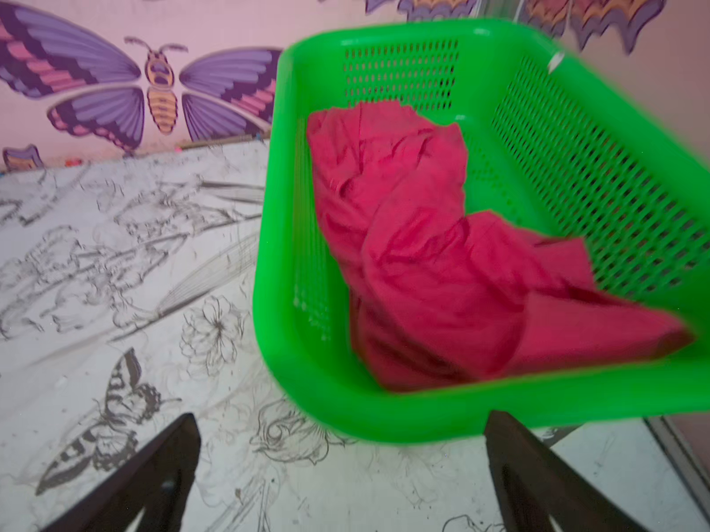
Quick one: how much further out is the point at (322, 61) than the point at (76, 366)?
It's 95 mm farther away.

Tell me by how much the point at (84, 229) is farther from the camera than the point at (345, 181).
About 40 mm.

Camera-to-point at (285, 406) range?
The depth is 215 mm.

